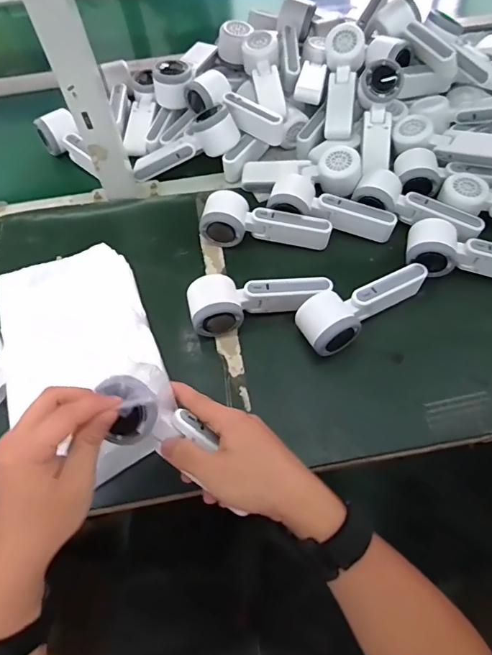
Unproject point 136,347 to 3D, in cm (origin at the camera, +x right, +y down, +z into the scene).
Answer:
(-12.0, 2.1, 49.8)

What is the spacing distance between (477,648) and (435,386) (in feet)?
0.81

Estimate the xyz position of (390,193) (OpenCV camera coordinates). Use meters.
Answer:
(0.193, -0.180, 0.588)

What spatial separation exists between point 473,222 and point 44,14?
0.54 metres

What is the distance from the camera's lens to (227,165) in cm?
63.7

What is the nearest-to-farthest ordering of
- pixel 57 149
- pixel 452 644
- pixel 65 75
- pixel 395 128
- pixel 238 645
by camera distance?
pixel 452 644 < pixel 65 75 < pixel 238 645 < pixel 395 128 < pixel 57 149

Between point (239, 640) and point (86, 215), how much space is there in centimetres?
56.8

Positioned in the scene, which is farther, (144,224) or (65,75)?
(144,224)

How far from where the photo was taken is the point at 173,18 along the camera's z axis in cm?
128.8

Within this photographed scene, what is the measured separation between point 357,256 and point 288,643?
1.530 ft

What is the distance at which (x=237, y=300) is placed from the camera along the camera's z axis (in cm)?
52.3

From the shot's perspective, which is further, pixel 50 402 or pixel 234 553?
pixel 234 553

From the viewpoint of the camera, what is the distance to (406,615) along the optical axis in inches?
13.20

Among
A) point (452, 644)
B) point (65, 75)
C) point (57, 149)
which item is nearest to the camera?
point (452, 644)

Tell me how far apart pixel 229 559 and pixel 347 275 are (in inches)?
15.92

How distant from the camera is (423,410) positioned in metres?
0.49

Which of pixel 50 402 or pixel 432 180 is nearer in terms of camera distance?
pixel 50 402

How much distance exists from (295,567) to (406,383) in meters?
0.26

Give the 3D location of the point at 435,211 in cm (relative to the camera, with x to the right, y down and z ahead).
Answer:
(24.4, -15.0, 56.9)

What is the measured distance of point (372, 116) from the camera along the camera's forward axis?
62.5 cm

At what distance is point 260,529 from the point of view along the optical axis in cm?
60.5

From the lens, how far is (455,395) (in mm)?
499

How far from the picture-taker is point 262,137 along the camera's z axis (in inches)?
25.24
